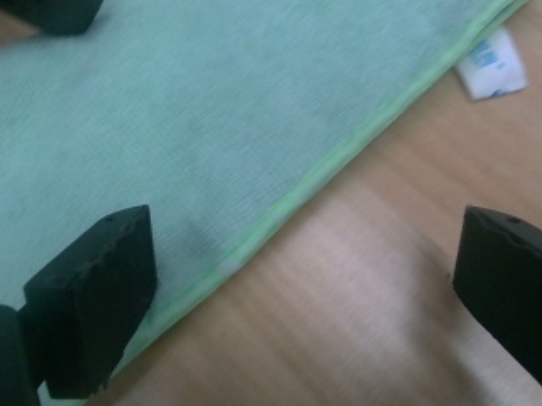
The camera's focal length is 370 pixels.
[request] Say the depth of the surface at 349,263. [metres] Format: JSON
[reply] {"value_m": 0.108}
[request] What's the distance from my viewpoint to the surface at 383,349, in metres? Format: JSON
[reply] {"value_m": 0.099}
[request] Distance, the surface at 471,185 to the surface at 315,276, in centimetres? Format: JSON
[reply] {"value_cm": 5.8}
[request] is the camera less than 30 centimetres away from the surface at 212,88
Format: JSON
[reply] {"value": true}
